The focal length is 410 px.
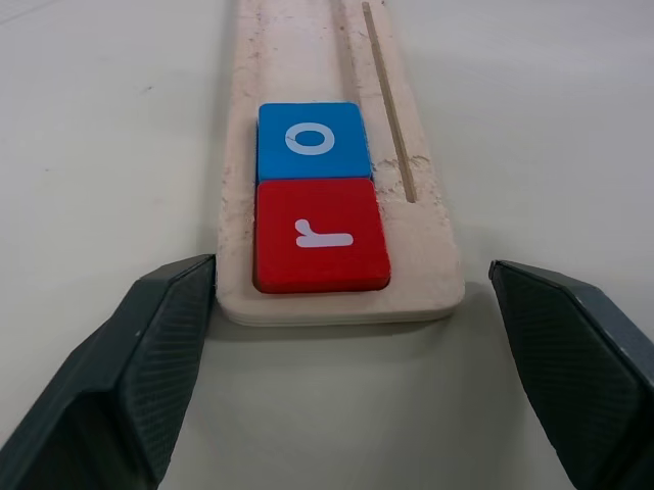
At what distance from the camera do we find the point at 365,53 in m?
0.15

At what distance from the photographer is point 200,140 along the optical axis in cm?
13.3

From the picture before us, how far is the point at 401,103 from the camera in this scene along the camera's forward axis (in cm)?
13.1

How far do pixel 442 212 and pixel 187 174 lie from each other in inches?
3.02

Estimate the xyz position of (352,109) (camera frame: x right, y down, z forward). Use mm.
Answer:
(7, -40, 117)

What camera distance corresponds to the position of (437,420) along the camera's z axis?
0.09 m

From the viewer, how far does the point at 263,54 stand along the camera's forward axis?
0.15 meters

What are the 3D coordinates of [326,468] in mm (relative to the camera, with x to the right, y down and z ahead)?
(0, 45, 82)

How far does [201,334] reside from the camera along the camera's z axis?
0.09m

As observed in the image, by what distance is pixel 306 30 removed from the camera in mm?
158

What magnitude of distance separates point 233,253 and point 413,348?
0.05 m

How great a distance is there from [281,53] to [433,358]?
0.393ft

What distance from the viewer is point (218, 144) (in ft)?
0.43

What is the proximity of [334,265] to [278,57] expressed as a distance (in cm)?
9.6

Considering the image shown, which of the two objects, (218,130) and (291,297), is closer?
(291,297)

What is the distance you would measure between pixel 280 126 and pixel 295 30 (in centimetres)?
7.0

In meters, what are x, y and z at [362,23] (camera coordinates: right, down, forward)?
(0.014, -0.090, 0.160)

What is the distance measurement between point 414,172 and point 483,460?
0.242 feet

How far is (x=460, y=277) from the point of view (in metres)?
0.10

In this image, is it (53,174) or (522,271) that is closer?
(522,271)

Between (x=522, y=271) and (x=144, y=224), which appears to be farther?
(x=144, y=224)
